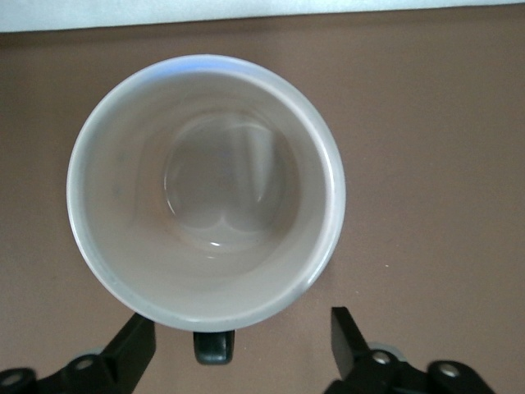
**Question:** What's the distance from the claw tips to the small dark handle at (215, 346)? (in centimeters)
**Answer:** 3.4 centimeters.

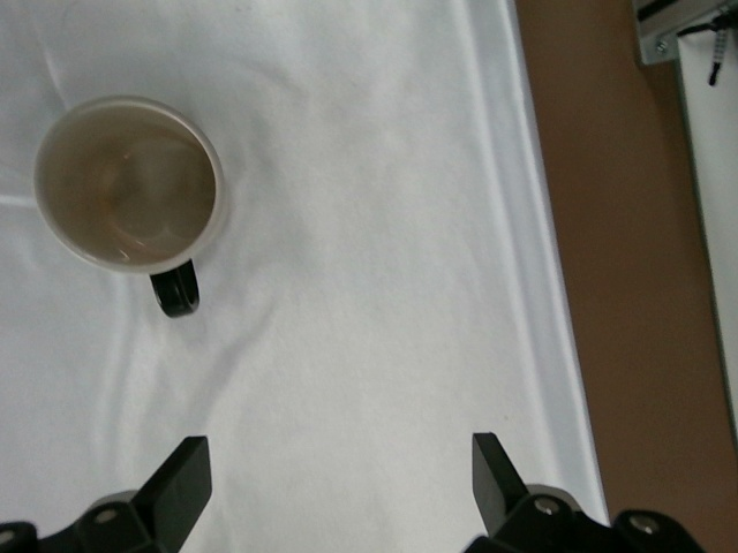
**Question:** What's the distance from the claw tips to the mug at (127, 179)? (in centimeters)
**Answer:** 25.4 centimeters.

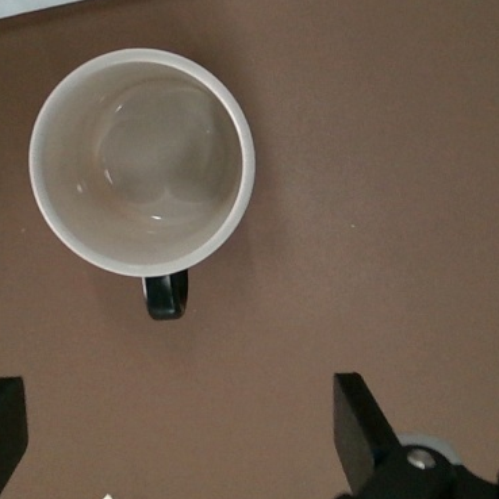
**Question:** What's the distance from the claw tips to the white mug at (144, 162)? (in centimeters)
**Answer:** 16.2 centimeters.

